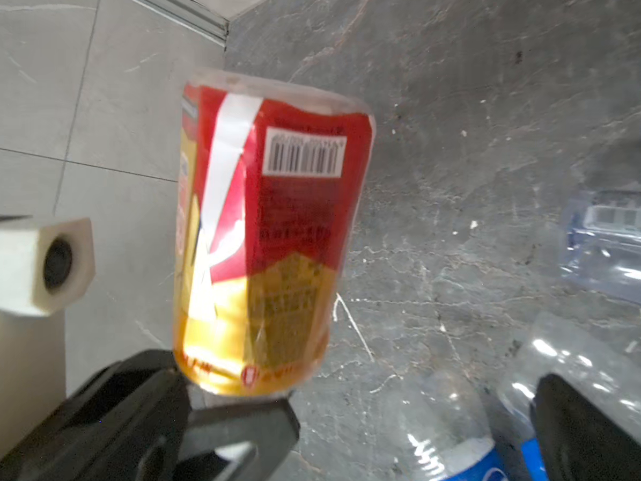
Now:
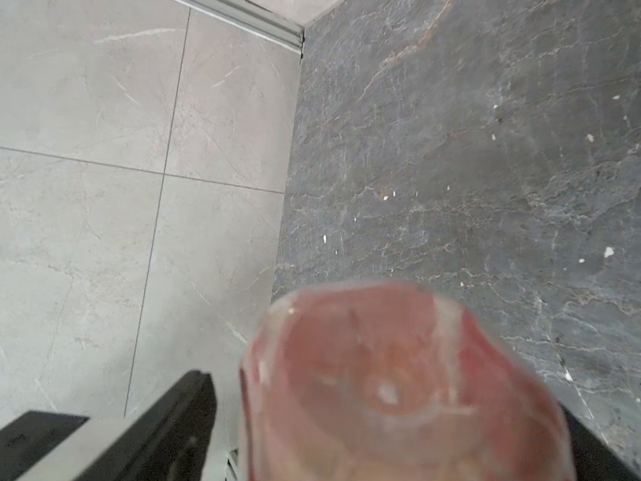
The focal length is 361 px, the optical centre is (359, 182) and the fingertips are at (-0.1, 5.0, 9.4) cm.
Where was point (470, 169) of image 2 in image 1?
[375, 159]
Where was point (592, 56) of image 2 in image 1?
[467, 67]
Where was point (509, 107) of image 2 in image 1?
[406, 106]
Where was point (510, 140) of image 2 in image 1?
[406, 134]
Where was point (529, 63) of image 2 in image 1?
[422, 70]
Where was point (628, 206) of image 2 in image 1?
[487, 187]
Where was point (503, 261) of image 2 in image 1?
[398, 237]
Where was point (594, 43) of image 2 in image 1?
[468, 57]
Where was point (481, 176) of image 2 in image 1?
[383, 166]
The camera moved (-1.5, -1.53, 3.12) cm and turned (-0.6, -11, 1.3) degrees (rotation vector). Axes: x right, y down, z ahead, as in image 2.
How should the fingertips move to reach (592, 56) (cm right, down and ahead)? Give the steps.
In image 1: (467, 67)
Lens distortion: small
Corrected for the turn = (467, 67) rotated by (0.6, 11, -1.3) degrees = (546, 50)
Parallax in x = 546 - 592 = -46 px
Pixels from centre = 546 - 359 = 187 px
Depth = (focal length * move right - pixels from centre * move ahead) / parallax = (361 * (-1.5) - 187 * 3.12) / (-46) = (-541.5 - 583.44) / (-46) = -1124.94 / (-46) = 24.5 cm
Right of the camera ≈ 15.9 cm
Down from the camera ≈ -8.1 cm
From the fingertips = (right, down, depth) - fingertips = (15.9, -8.1, 24.5) - (-0.1, 5.0, 9.4) = (16.0, -13.1, 15.1) cm
Would closing now pinch that exact spot? no
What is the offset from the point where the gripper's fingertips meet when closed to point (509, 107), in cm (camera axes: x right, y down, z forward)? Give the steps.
In image 1: (406, 106)
Lens distortion: small
Corrected for the turn = (406, 106) rotated by (0.6, 11, -1.3) degrees = (478, 97)
Parallax in x = 478 - 509 = -31 px
Pixels from centre = 478 - 359 = 119 px
Depth = (focal length * move right - pixels from centre * move ahead) / parallax = (361 * (-1.5) - 119 * 3.12) / (-31) = (-541.5 - 371.28) / (-31) = -912.78 / (-31) = 29.4 cm
Right of the camera ≈ 12.3 cm
Down from the camera ≈ -5.8 cm
From the fingertips = (right, down, depth) - fingertips = (12.3, -5.8, 29.4) - (-0.1, 5.0, 9.4) = (12.4, -10.8, 20.0) cm
Would closing now pinch that exact spot? no
